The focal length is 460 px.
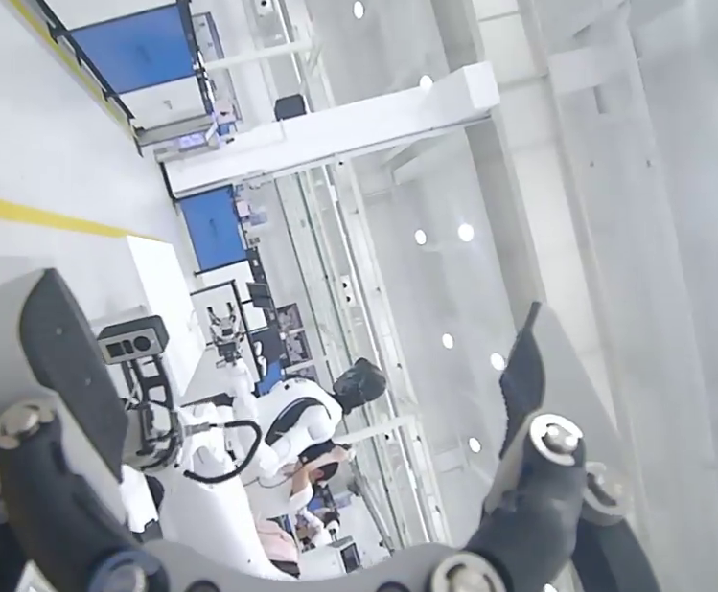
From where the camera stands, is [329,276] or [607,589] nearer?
[607,589]

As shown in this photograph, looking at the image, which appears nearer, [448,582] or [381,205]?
[448,582]

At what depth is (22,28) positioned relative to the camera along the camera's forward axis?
2647 mm

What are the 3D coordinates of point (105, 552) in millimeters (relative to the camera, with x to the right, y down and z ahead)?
(-37, 38, 63)

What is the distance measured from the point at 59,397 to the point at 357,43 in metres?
7.556

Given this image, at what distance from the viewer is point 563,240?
18.862 ft

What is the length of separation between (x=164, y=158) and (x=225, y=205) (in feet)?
3.707

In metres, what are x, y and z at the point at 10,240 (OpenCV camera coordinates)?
(-1.603, -0.252, 1.882)

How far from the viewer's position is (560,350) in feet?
0.349

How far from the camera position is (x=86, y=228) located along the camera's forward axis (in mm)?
2886

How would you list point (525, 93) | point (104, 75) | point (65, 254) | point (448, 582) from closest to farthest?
point (448, 582) → point (65, 254) → point (104, 75) → point (525, 93)

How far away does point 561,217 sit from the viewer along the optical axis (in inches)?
225.05

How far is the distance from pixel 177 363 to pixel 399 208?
260.46 inches

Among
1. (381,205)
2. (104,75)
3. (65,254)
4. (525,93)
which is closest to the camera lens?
(65,254)

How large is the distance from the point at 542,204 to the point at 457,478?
16.278 ft

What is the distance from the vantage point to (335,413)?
6.412ft

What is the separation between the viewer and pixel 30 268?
78.36 inches

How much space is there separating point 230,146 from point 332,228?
2.485 m

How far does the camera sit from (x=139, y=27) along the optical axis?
11.153ft

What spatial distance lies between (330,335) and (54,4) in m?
6.342

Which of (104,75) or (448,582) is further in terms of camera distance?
(104,75)

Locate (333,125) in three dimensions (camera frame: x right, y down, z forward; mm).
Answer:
(-327, -2208, 5873)

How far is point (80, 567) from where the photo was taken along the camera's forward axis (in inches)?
2.36
